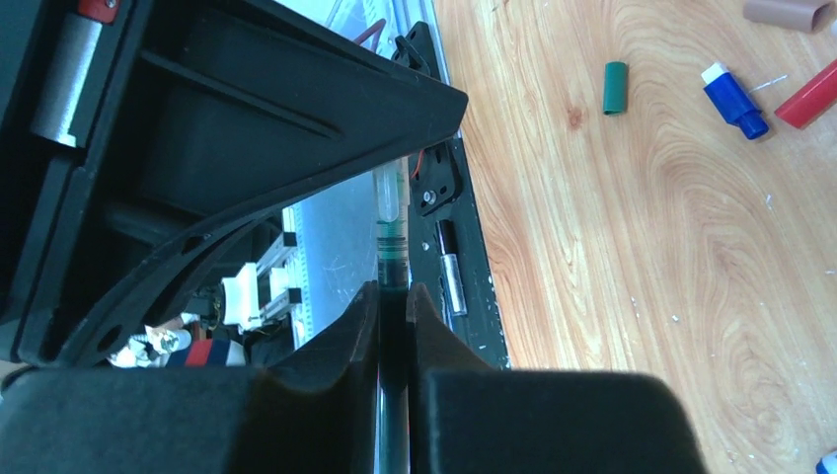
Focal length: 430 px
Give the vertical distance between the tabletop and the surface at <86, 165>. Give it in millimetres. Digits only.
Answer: 260
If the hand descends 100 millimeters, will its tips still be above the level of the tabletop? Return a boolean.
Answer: true
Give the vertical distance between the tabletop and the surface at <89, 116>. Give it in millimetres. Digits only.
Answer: 260
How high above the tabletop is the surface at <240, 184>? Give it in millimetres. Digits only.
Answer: 228
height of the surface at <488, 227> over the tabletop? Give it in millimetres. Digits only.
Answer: 0
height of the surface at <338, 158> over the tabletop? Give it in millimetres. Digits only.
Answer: 204
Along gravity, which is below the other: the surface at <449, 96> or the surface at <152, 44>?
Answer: surface at <449, 96>
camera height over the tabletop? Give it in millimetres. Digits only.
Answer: 248
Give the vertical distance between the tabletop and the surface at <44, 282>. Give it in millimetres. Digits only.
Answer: 268
